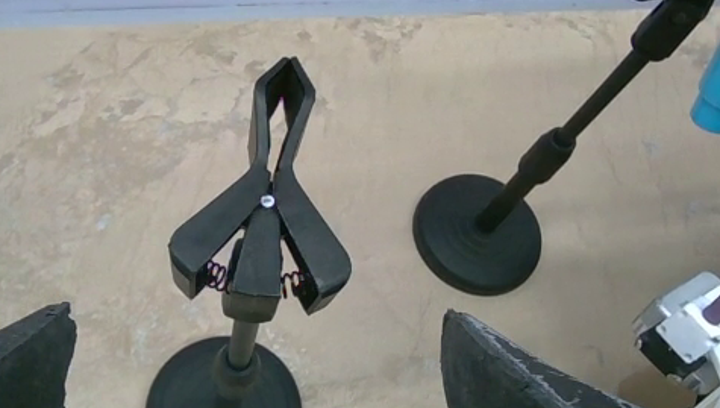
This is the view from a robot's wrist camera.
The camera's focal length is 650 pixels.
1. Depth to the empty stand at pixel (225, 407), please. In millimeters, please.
It's about 436 mm away.
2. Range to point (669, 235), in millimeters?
Point (669, 235) sits about 623 mm away.
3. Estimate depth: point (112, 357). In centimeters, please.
About 45.3 cm from the camera.
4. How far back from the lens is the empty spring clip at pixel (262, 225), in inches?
The empty spring clip at pixel (262, 225) sits about 7.2 in away.
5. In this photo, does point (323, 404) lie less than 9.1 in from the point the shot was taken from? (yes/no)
No.
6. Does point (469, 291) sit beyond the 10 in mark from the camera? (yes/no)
Yes.
